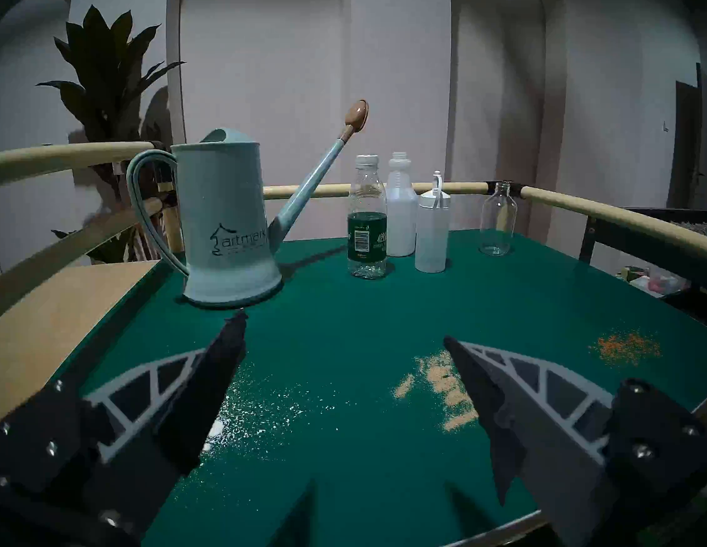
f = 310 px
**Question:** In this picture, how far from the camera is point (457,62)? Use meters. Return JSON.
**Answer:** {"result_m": 1.55}

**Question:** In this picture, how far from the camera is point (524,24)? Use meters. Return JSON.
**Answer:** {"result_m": 1.53}

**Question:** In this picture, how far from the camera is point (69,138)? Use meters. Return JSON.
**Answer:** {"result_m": 1.12}

